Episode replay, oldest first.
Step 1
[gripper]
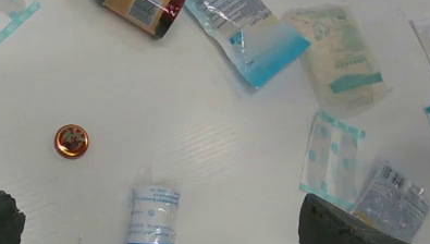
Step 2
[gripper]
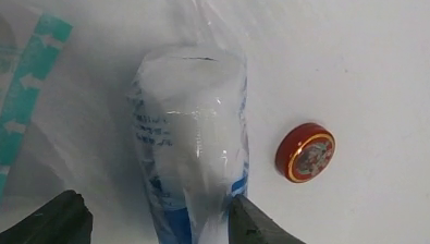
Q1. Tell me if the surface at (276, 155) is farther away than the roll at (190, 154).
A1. yes

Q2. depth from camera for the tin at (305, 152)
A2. about 0.195m

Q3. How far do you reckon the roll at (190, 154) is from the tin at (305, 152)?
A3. about 0.073m

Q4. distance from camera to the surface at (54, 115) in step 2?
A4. about 0.134m

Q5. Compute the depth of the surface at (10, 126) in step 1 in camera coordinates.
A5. about 0.343m

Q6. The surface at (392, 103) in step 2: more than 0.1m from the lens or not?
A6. yes

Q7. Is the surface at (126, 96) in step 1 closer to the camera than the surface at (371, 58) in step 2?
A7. no

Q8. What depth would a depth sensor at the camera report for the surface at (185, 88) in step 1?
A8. about 0.425m

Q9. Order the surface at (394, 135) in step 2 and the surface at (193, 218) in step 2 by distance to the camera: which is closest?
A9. the surface at (193, 218) in step 2

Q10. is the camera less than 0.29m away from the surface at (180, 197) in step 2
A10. yes

